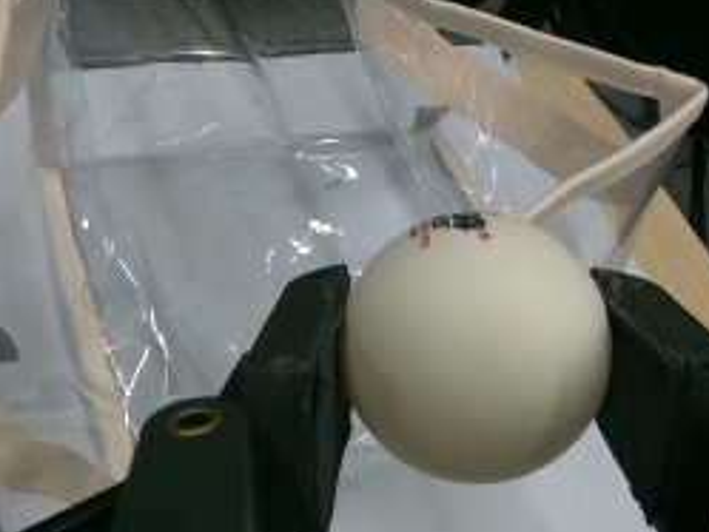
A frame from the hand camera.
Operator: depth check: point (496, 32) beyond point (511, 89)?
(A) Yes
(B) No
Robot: B
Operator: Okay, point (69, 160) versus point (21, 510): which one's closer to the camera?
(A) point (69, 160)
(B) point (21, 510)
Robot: B
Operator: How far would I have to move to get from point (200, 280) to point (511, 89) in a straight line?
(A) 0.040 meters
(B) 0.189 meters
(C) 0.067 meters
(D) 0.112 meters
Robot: B
